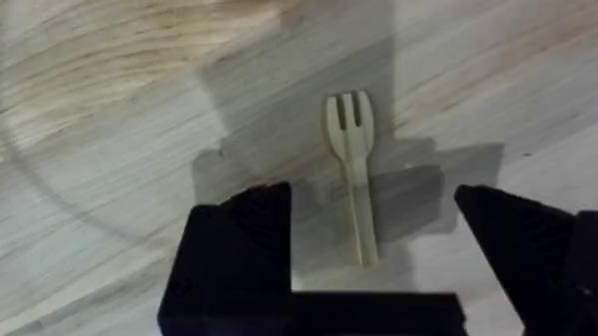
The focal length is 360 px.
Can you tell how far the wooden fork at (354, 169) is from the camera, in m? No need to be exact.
0.21 m

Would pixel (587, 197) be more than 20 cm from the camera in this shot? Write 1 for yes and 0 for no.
1

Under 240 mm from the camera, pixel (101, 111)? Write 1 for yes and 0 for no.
1

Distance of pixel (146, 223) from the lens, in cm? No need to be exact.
21 cm

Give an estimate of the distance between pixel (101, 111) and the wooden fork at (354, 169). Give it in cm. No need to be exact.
14 cm

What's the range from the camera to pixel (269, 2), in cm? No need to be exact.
18 cm

